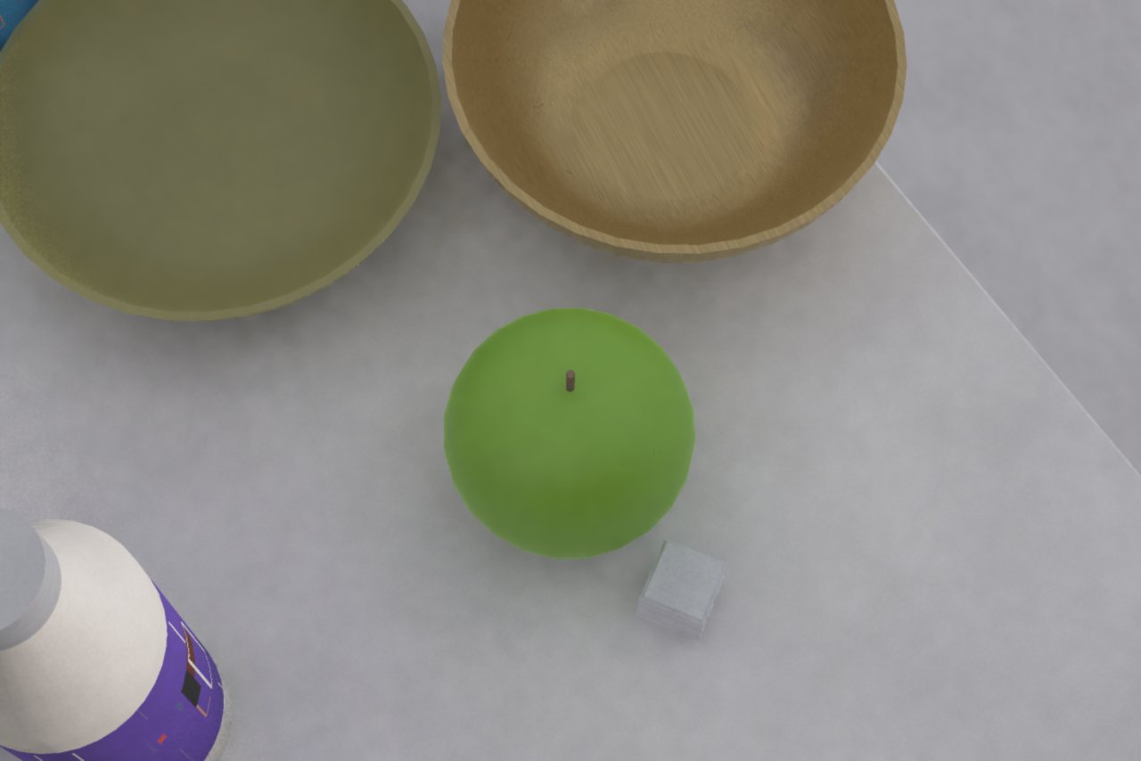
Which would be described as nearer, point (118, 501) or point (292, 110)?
point (118, 501)

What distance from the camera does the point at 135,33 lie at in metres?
0.59

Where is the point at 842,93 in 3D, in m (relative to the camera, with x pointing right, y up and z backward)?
(0.094, 0.099, -0.575)

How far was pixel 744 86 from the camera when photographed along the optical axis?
59.6cm

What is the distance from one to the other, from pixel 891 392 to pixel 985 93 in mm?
390

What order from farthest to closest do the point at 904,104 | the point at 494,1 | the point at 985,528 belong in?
the point at 904,104
the point at 494,1
the point at 985,528

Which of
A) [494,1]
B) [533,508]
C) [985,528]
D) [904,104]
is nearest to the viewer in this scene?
[533,508]

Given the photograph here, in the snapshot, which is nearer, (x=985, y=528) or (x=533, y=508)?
(x=533, y=508)

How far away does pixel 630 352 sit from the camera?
488 millimetres

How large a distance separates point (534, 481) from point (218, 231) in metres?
0.17

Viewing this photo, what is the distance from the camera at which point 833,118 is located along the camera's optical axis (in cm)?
57.5

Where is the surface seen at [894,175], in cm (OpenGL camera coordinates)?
(20.1, 12.7, -103.3)

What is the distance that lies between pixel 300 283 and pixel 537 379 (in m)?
0.11

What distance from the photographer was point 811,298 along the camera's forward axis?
56.8 centimetres

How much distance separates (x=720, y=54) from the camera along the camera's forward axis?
1.972 ft

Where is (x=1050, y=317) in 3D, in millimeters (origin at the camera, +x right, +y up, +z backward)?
(276, 36, -957)

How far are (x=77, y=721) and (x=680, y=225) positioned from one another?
270 millimetres

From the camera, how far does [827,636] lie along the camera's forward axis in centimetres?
52.2

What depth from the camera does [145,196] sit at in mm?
577

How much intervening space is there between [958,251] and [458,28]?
1.753 feet

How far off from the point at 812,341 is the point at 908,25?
1.377 feet

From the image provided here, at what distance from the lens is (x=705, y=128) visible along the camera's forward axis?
1.935ft
